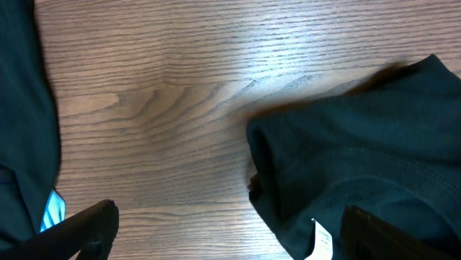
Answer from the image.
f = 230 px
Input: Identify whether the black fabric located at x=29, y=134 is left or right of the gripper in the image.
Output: left
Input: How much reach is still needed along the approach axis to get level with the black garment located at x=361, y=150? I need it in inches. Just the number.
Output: 5.1
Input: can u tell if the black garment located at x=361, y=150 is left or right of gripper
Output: right
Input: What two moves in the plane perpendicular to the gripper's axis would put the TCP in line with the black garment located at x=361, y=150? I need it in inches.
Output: right: 5.1, down: 1.9
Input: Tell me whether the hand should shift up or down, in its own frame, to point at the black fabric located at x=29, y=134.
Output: down
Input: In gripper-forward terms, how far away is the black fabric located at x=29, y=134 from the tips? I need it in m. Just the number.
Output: 0.122
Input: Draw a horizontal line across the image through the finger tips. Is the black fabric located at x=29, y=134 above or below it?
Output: above
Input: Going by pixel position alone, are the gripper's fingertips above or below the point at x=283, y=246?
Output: above
